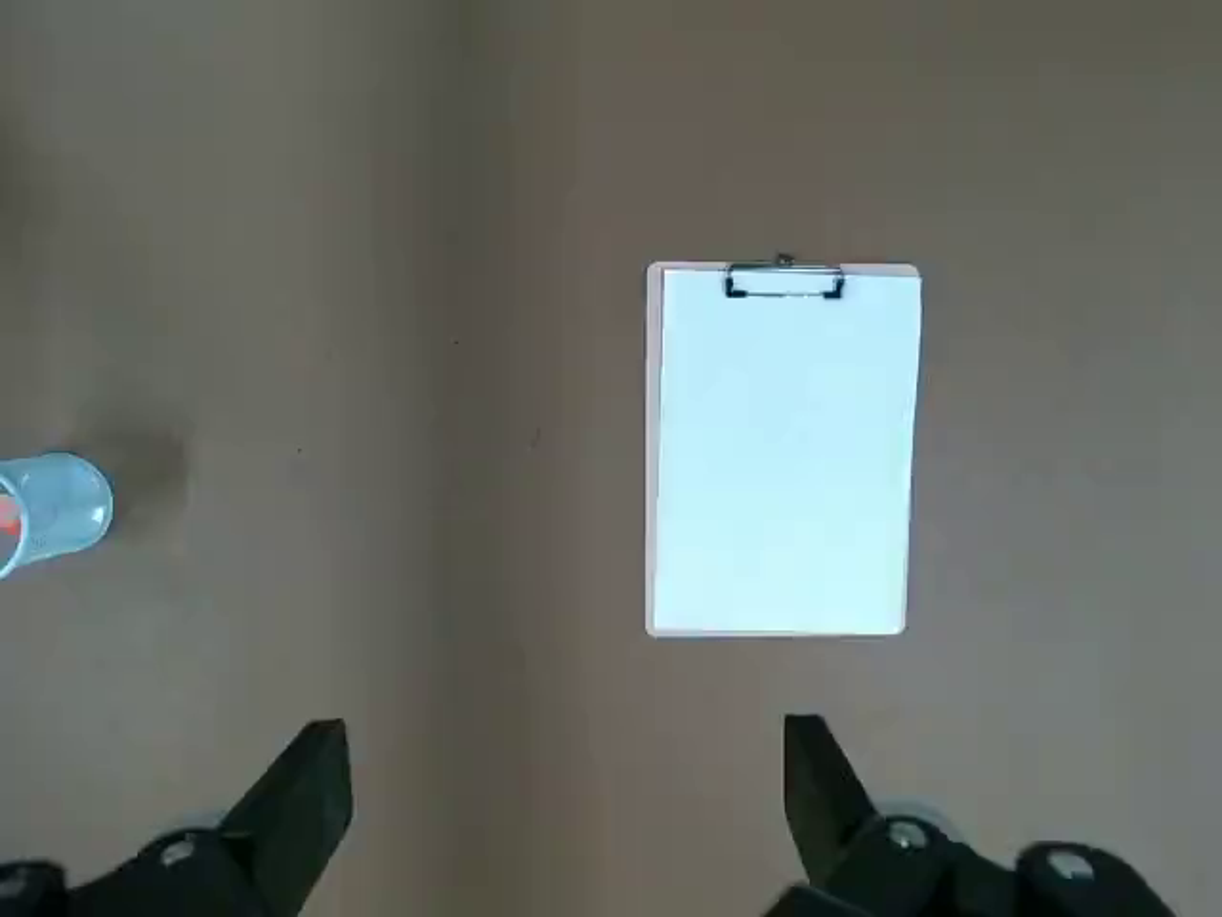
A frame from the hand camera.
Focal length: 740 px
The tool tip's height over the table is 45.7 centimeters.
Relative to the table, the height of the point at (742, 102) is 0.0 centimeters.
